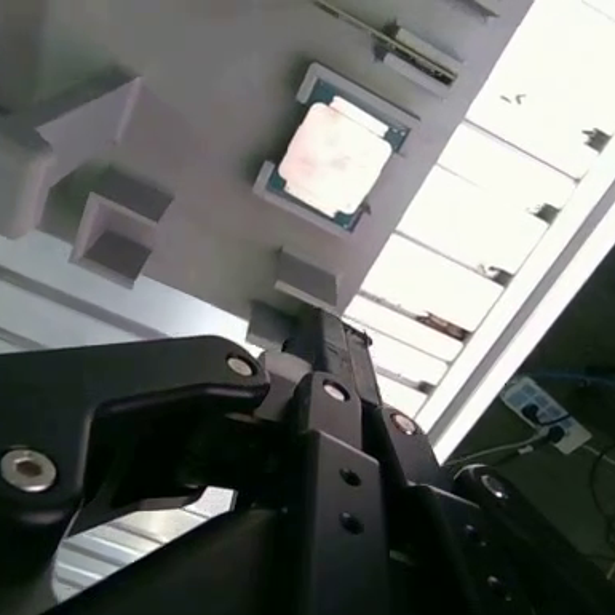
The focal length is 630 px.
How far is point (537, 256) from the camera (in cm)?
33.6
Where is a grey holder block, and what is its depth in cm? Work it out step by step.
Pixel: (115, 240)
Edges: (98, 272), (139, 181)
Size in pixels = sqrt((139 - 98)^2 + (272 - 181)^2) = 100 px
Physical size: about 5.0 cm
Distance from the camera = focal length * physical size / size in pixels = 630 * 5.0 / 100 = 31.5 cm
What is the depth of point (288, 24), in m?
0.278
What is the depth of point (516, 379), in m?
1.294
